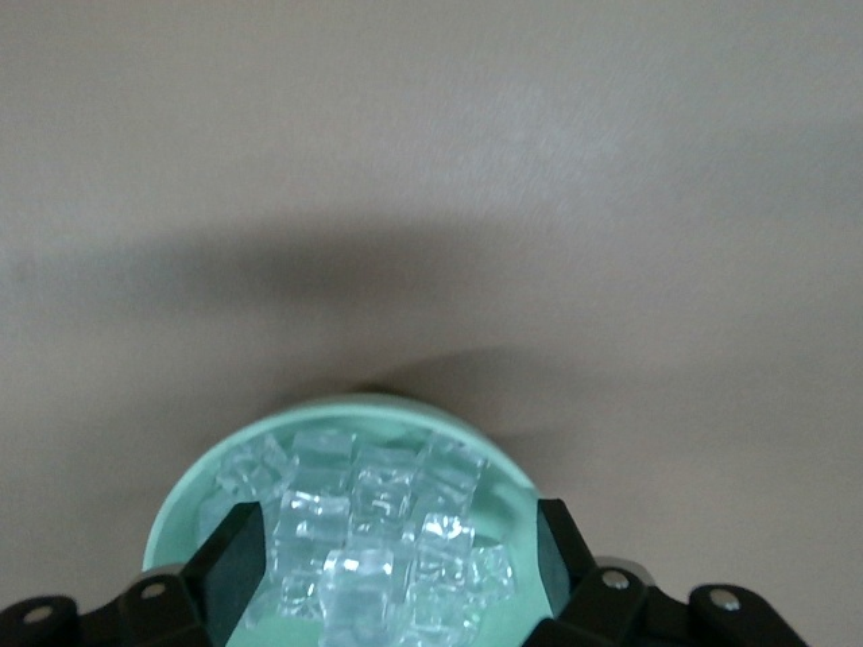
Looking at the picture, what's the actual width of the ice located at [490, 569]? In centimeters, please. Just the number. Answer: 1.7
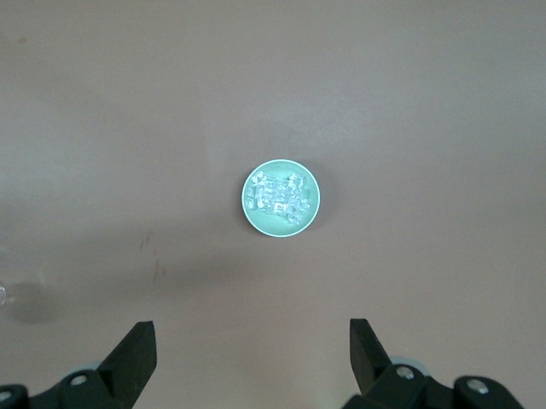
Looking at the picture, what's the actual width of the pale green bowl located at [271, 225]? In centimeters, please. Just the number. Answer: 13.6
